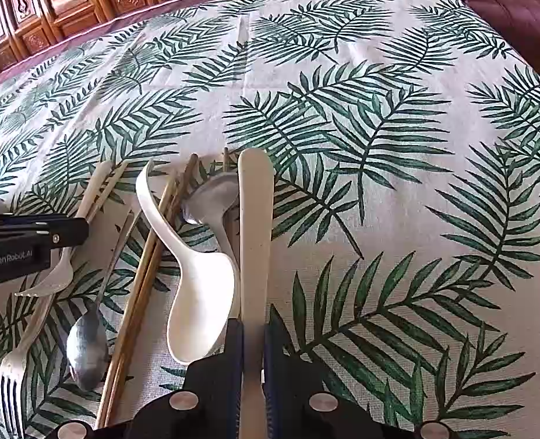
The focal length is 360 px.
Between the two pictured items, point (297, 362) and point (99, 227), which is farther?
point (99, 227)

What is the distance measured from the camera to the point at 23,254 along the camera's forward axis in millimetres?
131

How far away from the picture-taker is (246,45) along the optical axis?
37.9 cm

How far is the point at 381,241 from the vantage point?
0.627 feet

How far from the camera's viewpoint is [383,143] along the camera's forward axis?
0.237m

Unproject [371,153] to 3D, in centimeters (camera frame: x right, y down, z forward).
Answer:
(6.9, -4.5, 23.4)

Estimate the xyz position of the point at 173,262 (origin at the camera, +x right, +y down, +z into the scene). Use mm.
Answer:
(-58, 26, 209)

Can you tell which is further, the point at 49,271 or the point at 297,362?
the point at 49,271

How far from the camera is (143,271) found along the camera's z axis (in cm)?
20.5

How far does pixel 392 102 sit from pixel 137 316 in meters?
0.238

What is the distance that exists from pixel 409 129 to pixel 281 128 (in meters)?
0.096

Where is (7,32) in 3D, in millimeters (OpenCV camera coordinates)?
(-1141, -860, 1118)

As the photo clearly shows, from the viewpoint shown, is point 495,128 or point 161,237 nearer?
point 161,237

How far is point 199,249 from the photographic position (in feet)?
0.695

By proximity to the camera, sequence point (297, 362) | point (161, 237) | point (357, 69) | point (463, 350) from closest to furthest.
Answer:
1. point (297, 362)
2. point (463, 350)
3. point (161, 237)
4. point (357, 69)

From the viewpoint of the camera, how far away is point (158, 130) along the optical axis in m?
0.301

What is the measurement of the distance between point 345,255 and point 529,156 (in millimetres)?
162

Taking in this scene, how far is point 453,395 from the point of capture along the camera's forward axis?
0.133 metres

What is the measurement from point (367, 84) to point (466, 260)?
0.587ft

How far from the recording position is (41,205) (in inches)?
10.98

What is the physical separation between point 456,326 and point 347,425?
111mm

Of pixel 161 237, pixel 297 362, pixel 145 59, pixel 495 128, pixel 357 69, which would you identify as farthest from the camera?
pixel 145 59

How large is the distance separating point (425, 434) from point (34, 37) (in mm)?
1709
